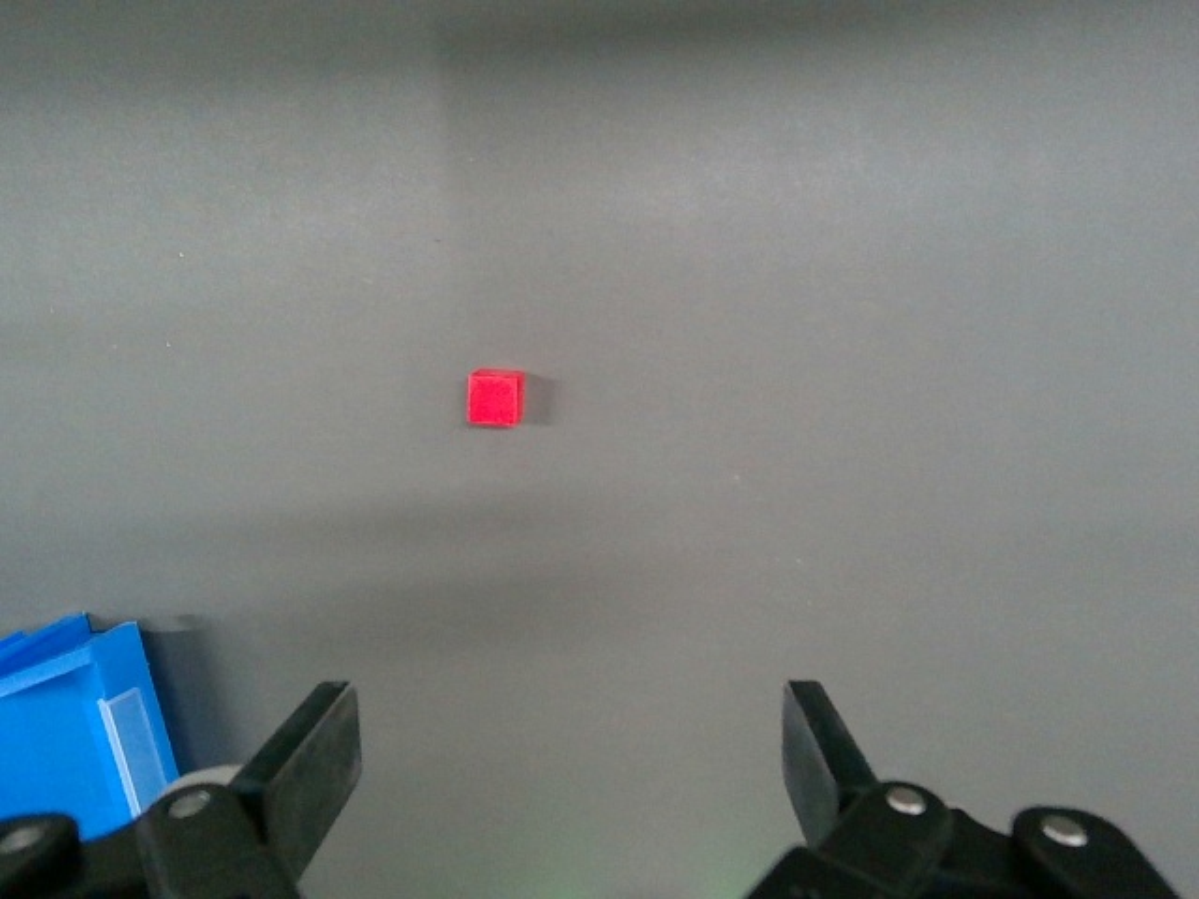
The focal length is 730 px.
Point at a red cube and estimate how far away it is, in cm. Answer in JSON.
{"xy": [493, 388], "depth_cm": 52.7}
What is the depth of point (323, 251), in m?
0.539
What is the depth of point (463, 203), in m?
0.528
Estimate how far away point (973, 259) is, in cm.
52.6
